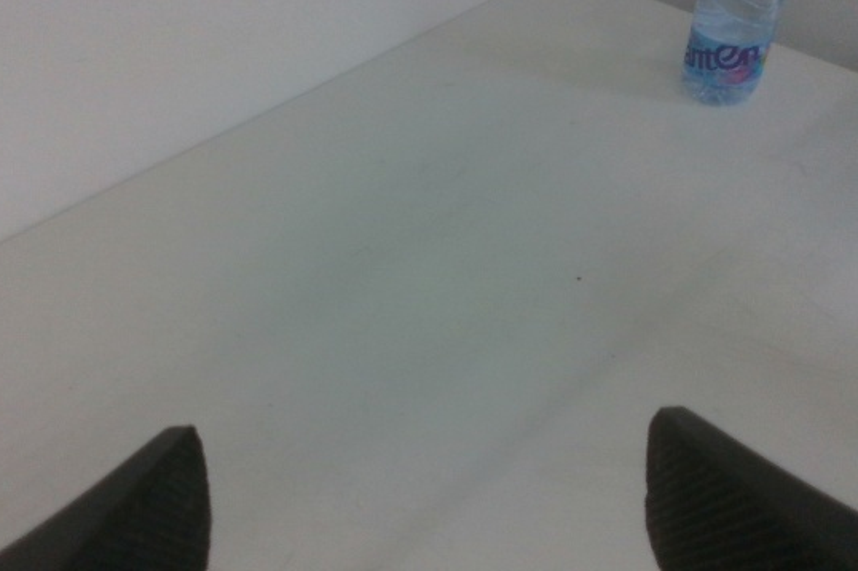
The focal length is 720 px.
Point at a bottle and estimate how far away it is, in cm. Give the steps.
Position in the image: (731, 55)
Opposite edges: (688, 38), (766, 55)
Apparent size = √((766 - 688)² + (55 - 38)²) = 80 px
Real size ≈ 6.1 cm
Depth = focal length · real size / apparent size = 720 · 6.1 / 80 = 54.9 cm
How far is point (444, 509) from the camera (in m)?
0.382
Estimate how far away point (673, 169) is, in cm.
55.8
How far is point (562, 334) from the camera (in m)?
0.456
